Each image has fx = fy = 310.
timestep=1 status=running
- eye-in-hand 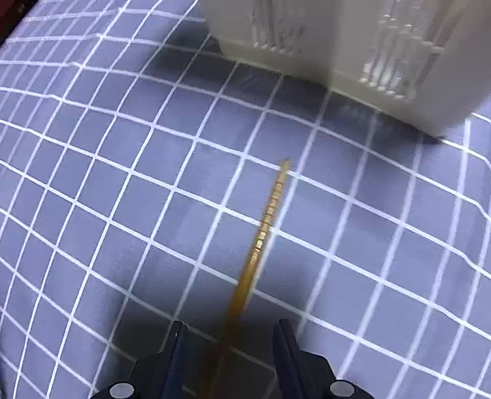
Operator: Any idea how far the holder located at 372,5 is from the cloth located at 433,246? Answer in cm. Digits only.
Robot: 10.5
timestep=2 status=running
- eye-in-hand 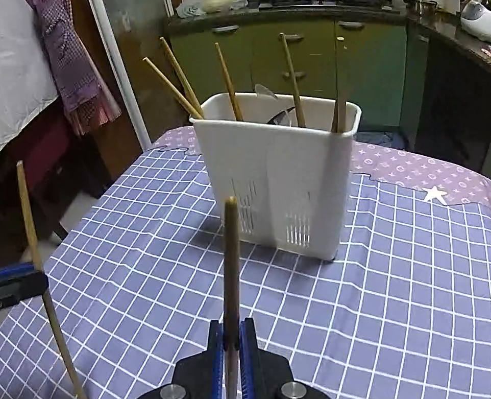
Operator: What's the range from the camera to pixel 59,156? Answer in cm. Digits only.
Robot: 132.3
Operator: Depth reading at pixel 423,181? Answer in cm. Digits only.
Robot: 41.2
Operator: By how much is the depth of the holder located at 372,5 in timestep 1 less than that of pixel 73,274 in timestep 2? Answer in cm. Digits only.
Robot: 27.5
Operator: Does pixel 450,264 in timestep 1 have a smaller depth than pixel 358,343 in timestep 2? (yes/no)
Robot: yes
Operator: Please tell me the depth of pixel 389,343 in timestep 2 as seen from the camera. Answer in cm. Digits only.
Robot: 24.8
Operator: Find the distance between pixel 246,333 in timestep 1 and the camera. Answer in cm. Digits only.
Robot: 12.6
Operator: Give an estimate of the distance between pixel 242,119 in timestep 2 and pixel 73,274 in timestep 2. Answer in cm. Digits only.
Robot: 28.9
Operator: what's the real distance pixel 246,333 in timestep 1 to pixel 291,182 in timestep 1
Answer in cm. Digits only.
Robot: 7.0
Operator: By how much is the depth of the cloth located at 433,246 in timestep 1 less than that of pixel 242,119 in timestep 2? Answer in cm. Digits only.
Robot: 18.6
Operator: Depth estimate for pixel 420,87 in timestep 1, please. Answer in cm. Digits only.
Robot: 11.4
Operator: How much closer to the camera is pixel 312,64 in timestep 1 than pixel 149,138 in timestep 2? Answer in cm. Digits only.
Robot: 122.0
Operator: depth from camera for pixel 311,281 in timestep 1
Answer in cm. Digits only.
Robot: 12.9
